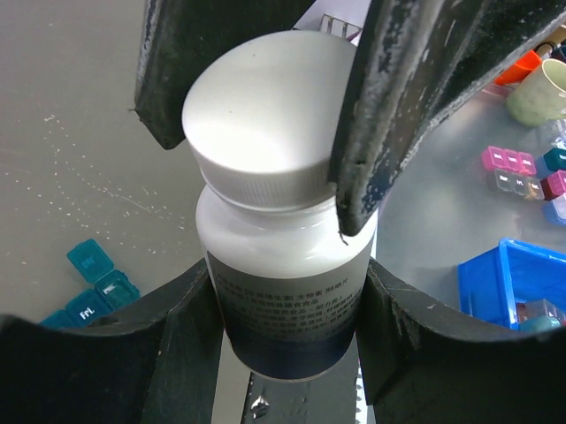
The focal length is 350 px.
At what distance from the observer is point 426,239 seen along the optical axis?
0.49m

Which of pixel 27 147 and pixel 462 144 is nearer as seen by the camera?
pixel 27 147

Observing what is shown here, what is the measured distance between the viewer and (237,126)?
0.06m

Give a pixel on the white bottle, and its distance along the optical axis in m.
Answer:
(283, 265), 0.080 m

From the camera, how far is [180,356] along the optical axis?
0.08 meters

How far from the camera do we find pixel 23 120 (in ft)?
1.37

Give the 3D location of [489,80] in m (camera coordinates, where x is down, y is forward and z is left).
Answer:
(-0.027, 0.069, -0.041)

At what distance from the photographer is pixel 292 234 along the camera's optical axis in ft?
0.26

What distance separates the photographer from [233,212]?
81 mm

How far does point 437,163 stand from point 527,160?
0.531 ft

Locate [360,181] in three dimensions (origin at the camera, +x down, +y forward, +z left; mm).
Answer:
(-4, 49, -10)

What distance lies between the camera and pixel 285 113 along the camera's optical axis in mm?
62

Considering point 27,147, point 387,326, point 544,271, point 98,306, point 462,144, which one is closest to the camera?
point 387,326

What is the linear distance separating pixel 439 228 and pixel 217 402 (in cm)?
37.2

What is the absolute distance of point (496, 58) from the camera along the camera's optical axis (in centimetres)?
6.9

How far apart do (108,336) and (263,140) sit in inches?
1.52

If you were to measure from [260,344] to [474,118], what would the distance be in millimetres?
673

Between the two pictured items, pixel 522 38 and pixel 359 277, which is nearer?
pixel 522 38
